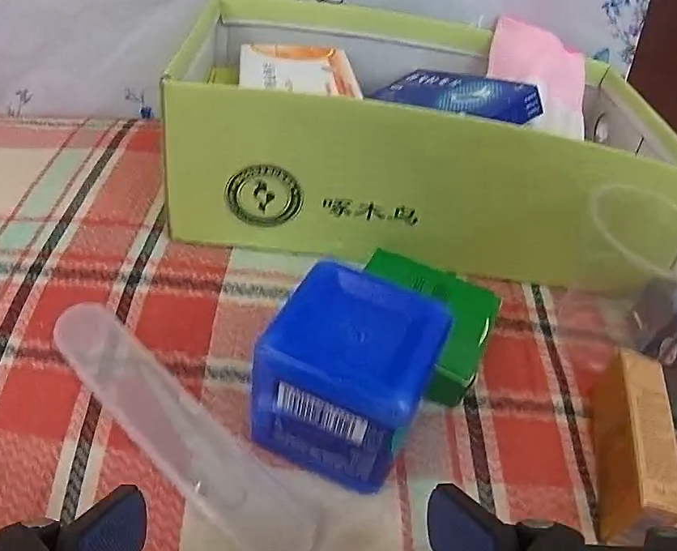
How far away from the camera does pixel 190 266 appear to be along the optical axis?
283mm

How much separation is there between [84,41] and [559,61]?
318mm

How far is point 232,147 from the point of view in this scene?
261 millimetres

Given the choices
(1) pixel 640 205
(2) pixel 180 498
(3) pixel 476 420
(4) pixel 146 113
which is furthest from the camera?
(4) pixel 146 113

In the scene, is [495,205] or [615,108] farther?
[615,108]

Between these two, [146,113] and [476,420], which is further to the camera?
[146,113]

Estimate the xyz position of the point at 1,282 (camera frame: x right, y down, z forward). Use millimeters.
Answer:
(-160, 0, 256)

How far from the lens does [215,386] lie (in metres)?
0.235

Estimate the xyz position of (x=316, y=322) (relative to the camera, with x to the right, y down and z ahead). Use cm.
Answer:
(-0.7, 1.5, 19.4)

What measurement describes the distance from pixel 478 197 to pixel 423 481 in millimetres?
134

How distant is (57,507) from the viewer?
0.601 feet

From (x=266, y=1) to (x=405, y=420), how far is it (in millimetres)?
297

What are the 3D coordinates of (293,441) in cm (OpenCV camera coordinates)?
(-1.5, 5.7, 20.2)

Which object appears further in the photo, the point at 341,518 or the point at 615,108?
the point at 615,108

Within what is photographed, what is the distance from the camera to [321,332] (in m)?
0.192

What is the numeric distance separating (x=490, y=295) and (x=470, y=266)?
0.038 meters

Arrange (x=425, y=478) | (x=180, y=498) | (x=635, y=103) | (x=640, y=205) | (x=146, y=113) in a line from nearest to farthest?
(x=180, y=498), (x=425, y=478), (x=640, y=205), (x=635, y=103), (x=146, y=113)

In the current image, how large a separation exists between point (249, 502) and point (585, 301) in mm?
175

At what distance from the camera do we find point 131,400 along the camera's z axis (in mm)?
214

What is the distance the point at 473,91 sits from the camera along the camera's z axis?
32.6 cm

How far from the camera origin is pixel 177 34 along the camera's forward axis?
0.375 metres

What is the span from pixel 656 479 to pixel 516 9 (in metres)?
0.309

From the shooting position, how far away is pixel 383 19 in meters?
0.371
